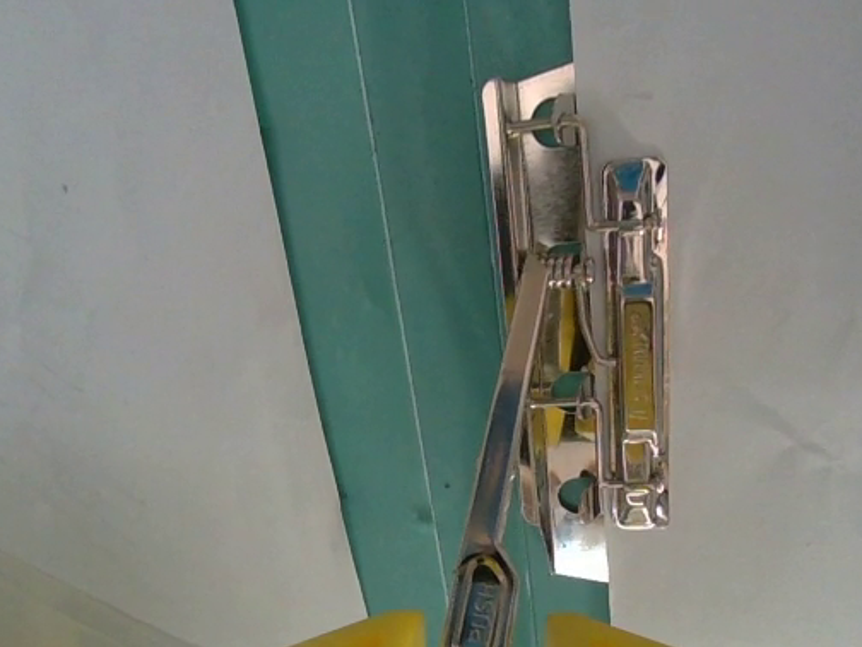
Q: Which way should the gripper drift, right or left, to steer clear of the metal clip at (578, 411)?
A: left
Q: If a pan meant to centre the metal clip at (578, 411) went the right way but far too far, which edge of the view would the metal clip at (578, 411) drift toward, right or left?
A: left
